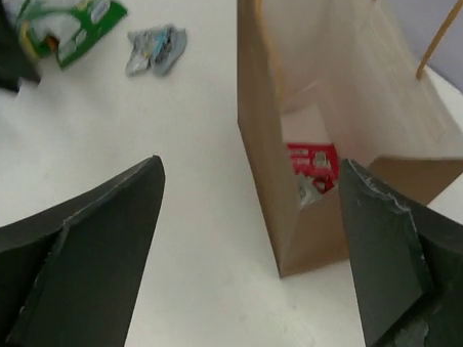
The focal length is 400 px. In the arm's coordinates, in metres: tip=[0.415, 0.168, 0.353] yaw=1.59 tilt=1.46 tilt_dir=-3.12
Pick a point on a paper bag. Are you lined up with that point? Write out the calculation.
Paper bag: at (325, 56)
Going straight down, the gripper lands at: (266, 306)
Offset right in the picture: about 0.063 m
Offset up in the picture: about 0.232 m
Picture right, in the arm's axes = (cos(yaw), sin(yaw)) = (cos(1.59), sin(1.59)) = (-0.019, 1.000)
Picture up, in the arm's axes = (-sin(yaw), cos(yaw)) = (-1.000, -0.019)
Move = offset right * picture right + offset up * picture up = 0.063 * (-0.019, 1.000) + 0.232 * (-1.000, -0.019) = (-0.233, 0.059) m
Goal = tip + move = (0.415, 0.168) + (-0.233, 0.059) = (0.182, 0.227) m
Distance to move = sqrt((-0.233)^2 + 0.059^2) = 0.240 m
Lined up (within 0.02 m)? 0.240 >= 0.02, so no
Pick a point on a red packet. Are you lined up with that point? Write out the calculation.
Red packet: at (316, 161)
Going straight down, the gripper lands at: (266, 306)
Offset right in the picture: about 0.058 m
Offset up in the picture: about 0.157 m
Picture right, in the arm's axes = (cos(yaw), sin(yaw)) = (cos(1.59), sin(1.59)) = (-0.019, 1.000)
Picture up, in the arm's axes = (-sin(yaw), cos(yaw)) = (-1.000, -0.019)
Move = offset right * picture right + offset up * picture up = 0.058 * (-0.019, 1.000) + 0.157 * (-1.000, -0.019) = (-0.158, 0.055) m
Goal = tip + move = (0.415, 0.168) + (-0.158, 0.055) = (0.257, 0.223) m
Distance to move = sqrt((-0.158)^2 + 0.055^2) = 0.167 m
Lined up (within 0.02 m)? 0.167 >= 0.02, so no
